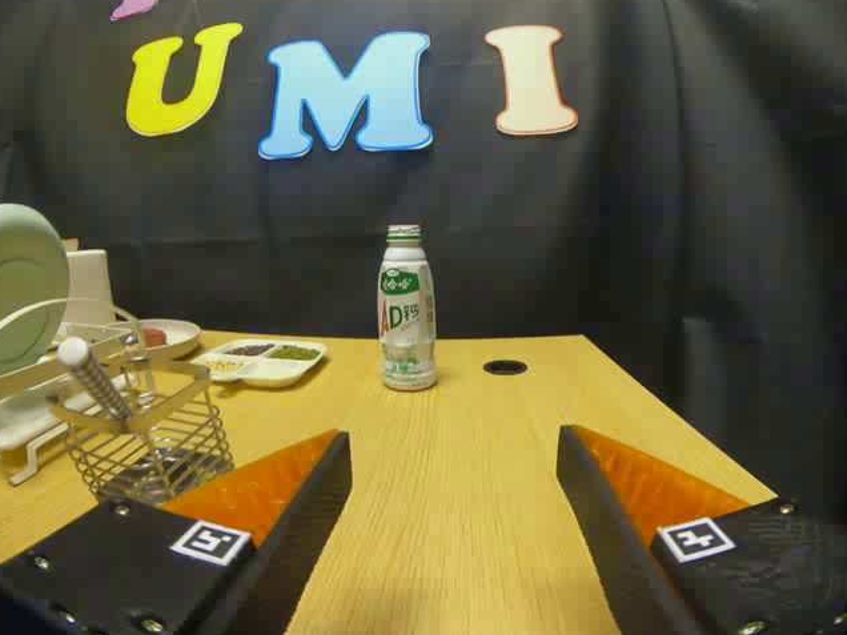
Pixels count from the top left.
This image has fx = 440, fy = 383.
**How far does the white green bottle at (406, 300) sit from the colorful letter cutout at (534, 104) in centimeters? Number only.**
56.7

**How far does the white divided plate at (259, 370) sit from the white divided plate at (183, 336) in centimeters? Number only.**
24.3

